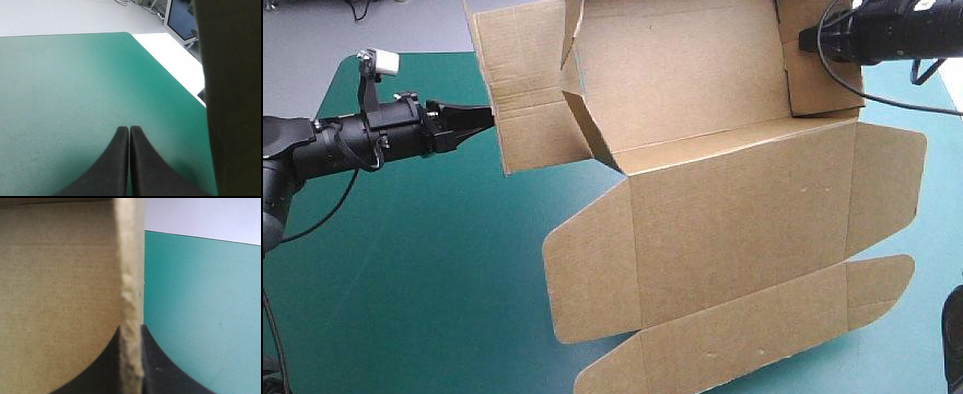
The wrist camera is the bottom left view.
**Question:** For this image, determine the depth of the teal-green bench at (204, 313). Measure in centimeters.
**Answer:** 43.7

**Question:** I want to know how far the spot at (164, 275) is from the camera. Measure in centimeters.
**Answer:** 51.4

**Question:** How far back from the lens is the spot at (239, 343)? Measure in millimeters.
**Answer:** 386

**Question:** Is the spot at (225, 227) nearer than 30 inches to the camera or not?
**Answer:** yes

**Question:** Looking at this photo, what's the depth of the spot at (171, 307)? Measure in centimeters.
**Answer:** 46.8

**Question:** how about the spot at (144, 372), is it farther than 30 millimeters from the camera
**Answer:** yes

